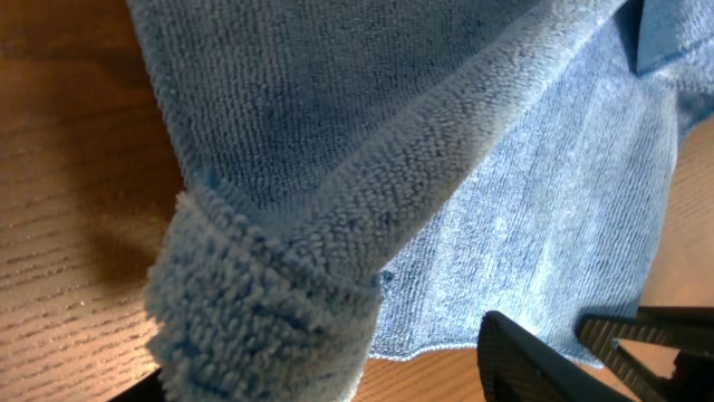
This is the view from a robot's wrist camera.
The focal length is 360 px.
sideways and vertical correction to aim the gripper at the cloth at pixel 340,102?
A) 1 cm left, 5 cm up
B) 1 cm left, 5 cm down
A)
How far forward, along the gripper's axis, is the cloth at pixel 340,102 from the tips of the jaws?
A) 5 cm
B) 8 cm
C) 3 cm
A)
